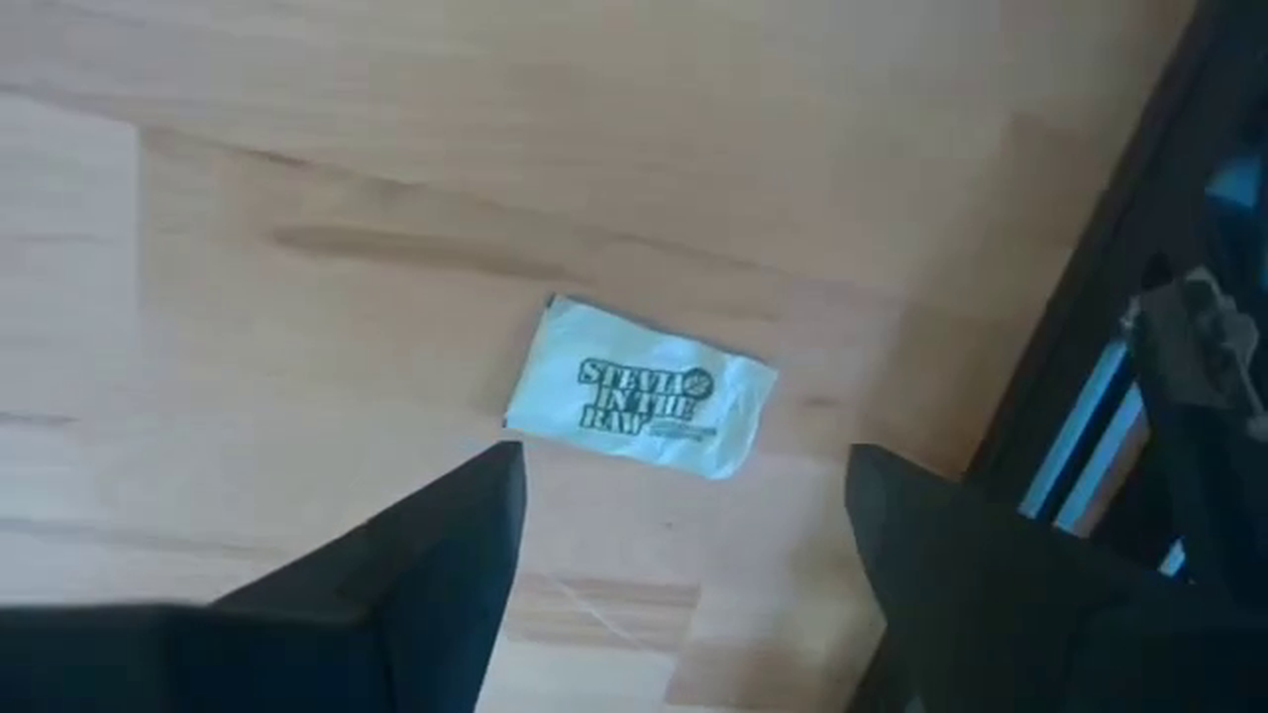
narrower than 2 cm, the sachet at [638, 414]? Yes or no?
No

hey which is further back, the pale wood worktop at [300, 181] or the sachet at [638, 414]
The sachet

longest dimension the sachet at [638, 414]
~5.8 cm

